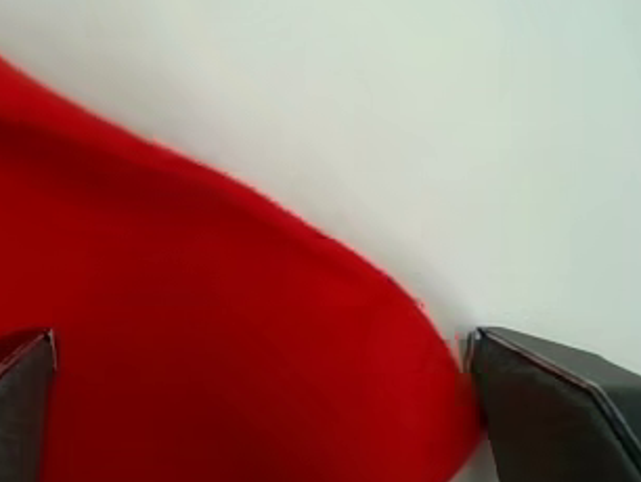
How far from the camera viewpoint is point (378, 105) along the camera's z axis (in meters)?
0.111

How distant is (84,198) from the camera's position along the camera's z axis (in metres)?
0.108

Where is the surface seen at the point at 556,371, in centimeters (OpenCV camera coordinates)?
(2.4, 1.3, 8.6)

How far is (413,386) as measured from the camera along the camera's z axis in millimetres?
102

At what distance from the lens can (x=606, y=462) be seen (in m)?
0.073

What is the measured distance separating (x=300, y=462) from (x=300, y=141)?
40 mm

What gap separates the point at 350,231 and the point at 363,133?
0.014m

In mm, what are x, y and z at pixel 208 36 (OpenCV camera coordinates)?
(-16, -28, 114)

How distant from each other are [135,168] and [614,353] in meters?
0.064

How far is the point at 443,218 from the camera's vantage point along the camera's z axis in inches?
4.11

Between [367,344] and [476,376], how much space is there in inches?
0.54

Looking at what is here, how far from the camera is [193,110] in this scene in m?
0.109

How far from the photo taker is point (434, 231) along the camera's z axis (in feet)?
0.339

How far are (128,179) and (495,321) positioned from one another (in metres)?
0.050

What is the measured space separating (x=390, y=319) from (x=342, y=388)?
1.1 centimetres

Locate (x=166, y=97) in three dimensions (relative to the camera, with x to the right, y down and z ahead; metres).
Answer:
(-0.021, -0.019, 0.109)

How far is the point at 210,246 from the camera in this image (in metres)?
0.107

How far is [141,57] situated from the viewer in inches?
4.40
